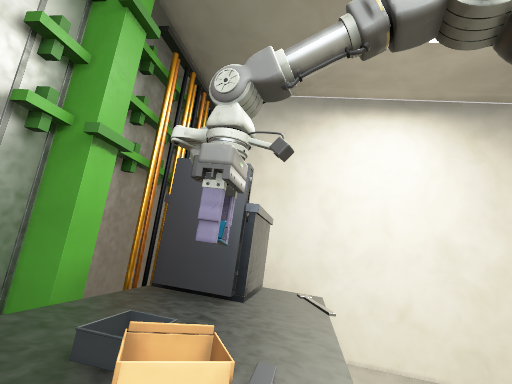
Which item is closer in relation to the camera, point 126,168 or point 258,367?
point 258,367

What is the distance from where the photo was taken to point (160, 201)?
246.6 cm

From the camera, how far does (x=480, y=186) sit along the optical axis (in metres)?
3.148

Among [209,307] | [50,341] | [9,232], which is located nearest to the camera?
[50,341]

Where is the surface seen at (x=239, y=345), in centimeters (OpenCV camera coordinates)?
(-4.5, 41.7, 76.7)

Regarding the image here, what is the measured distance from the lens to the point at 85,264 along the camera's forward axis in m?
1.630

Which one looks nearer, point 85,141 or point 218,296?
point 218,296

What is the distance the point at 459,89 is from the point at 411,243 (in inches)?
70.74

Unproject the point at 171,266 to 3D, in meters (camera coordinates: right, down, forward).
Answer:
(-0.403, 0.355, 1.348)

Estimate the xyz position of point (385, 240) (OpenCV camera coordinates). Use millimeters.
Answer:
(1467, 549, 3200)

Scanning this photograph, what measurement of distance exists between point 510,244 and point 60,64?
13.968 feet

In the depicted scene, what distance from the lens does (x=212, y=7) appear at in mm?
2512

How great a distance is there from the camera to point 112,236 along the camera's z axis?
7.364 feet

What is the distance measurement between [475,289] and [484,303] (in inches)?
5.90

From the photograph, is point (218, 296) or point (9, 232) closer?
point (218, 296)

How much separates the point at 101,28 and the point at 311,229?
8.904 ft

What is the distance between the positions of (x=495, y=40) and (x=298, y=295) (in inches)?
63.43

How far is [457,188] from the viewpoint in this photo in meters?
3.184

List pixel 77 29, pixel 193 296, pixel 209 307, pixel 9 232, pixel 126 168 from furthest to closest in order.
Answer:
1. pixel 126 168
2. pixel 77 29
3. pixel 9 232
4. pixel 193 296
5. pixel 209 307

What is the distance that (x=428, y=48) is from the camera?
2.629m

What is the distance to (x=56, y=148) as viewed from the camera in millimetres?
1619

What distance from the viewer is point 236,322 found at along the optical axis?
3.236ft

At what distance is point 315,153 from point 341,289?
1.638 meters
